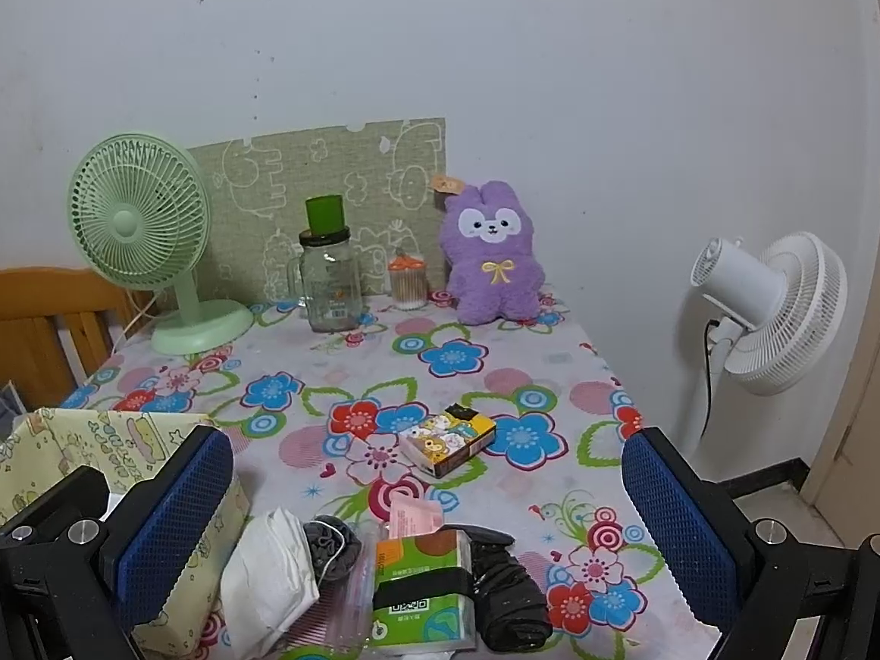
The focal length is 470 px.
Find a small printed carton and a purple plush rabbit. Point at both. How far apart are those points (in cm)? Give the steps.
Small printed carton: at (449, 438), depth: about 38.6 cm
Purple plush rabbit: at (493, 256), depth: about 64.2 cm
Difference in the image plane: about 19.1 cm
Depth difference = 64.2 - 38.6 = 25.6 cm
Straight-line distance = sqrt(difference in the image plane^2 + depth difference^2) = sqrt(19.1^2 + 25.6^2) = 31.9 cm
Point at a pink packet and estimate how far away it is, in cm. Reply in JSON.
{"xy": [413, 517], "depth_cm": 31.1}
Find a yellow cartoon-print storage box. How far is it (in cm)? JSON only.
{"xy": [76, 445], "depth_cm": 30.8}
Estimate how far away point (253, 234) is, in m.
0.750
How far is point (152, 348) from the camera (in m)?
0.636
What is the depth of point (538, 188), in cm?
73.4
